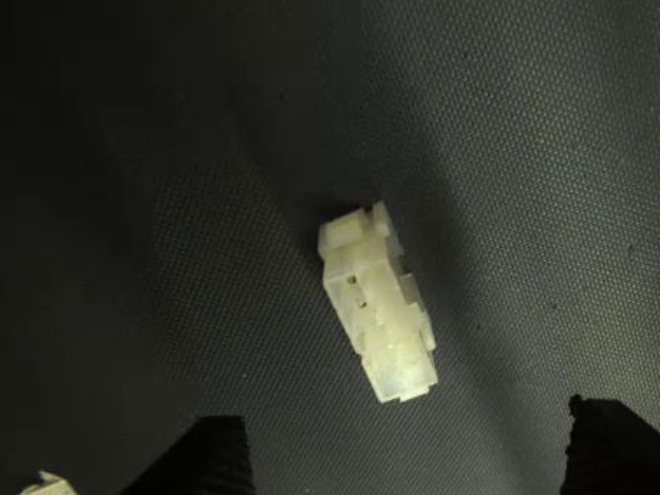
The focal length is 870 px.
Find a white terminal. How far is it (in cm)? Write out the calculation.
Location: (378, 304)
Edges: (342, 215), (415, 397)
Size in the image = √((415 - 342)² + (397 - 215)²) = 196 px
True size ≈ 3.7 cm
Depth = focal length × true size / size in the image = 870 × 3.7 / 196 = 16.4 cm
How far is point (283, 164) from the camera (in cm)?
15.2
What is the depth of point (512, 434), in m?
0.189
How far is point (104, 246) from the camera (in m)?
0.155
